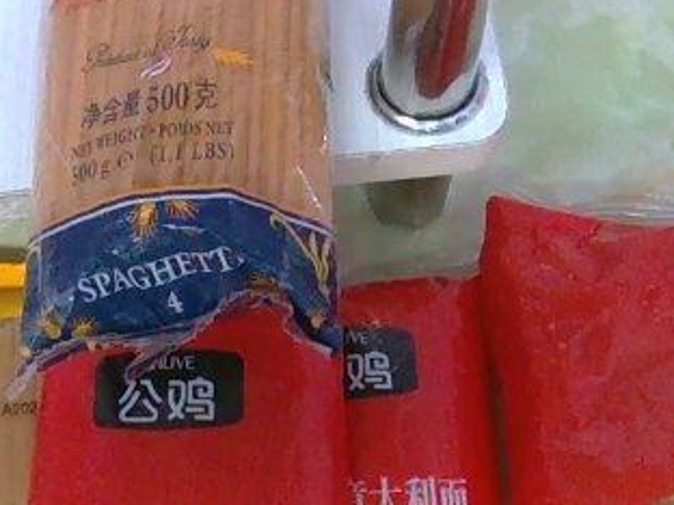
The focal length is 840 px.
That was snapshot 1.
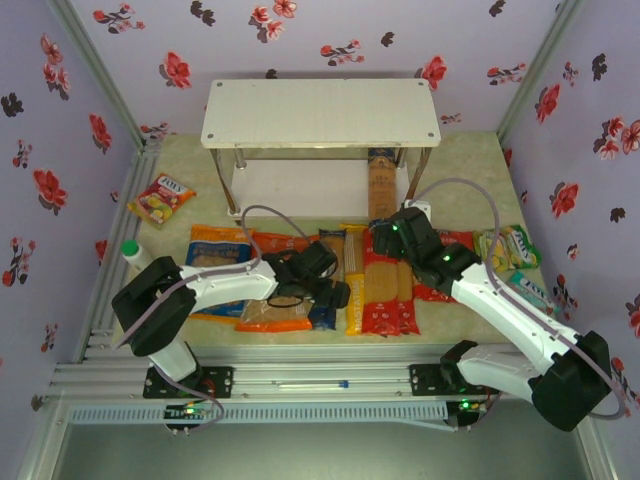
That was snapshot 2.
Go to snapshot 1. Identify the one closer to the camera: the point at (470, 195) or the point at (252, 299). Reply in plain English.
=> Should be the point at (252, 299).
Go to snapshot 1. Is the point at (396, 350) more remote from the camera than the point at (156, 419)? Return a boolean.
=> true
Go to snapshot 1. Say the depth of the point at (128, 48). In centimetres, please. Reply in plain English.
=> I'd say 20.5 centimeters.
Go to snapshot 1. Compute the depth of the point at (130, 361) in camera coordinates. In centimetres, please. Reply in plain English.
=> Its depth is about 21.6 centimeters.
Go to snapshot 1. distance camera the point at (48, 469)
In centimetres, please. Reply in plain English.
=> 21.2 centimeters or so.
